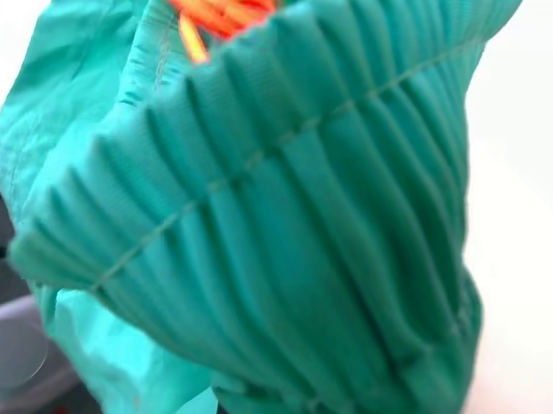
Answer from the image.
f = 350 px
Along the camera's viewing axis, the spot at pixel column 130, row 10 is 7.0in out.
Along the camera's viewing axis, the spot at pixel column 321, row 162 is 1.9in out.
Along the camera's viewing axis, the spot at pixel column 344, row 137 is 1.9in out.
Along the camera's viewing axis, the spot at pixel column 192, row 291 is 1.9in out.
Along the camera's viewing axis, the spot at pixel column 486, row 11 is 2.4in out.
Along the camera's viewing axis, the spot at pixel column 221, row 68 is 1.7in out.
